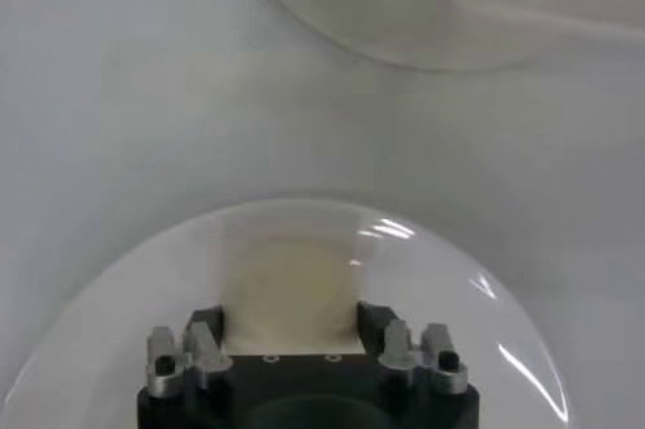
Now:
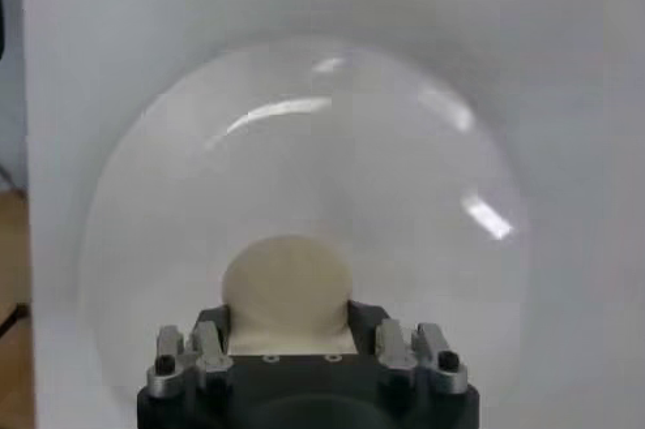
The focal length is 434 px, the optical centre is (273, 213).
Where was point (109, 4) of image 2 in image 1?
[72, 127]
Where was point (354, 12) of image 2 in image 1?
[372, 149]
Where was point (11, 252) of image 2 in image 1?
out of view
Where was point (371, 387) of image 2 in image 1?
on the gripper
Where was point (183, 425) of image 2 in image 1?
on the gripper
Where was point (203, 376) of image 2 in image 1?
on the gripper
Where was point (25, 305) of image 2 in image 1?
hidden
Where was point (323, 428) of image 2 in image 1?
on the gripper
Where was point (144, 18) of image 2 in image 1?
[113, 146]
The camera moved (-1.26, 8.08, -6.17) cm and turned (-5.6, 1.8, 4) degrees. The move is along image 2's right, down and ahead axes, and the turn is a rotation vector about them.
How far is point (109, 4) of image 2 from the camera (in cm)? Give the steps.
Same point in image 1: (72, 127)
Lens distortion: small
Corrected for the turn = (72, 127) rotated by (5.6, -1.8, -4) degrees = (43, 96)
Parallax in y = 96 - 4 = 92 px
Pixels from centre = 96 - 213 = -117 px
Depth = (focal length * move down - pixels from centre * move ahead) / parallax = (434 * 8.08 - (-117) * (-6.17)) / 92 = (3506.72 - 721.89) / 92 = 2784.83 / 92 = 30.3 cm
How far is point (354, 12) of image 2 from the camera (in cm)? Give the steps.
Same point in image 1: (372, 149)
Lens distortion: small
Corrected for the turn = (372, 149) rotated by (5.6, -1.8, -4) degrees = (353, 99)
Parallax in y = 99 - 12 = 87 px
Pixels from centre = 99 - 213 = -114 px
Depth = (focal length * move down - pixels from centre * move ahead) / parallax = (434 * 8.08 - (-114) * (-6.17)) / 87 = (3506.72 - 703.38) / 87 = 2803.34 / 87 = 32.2 cm
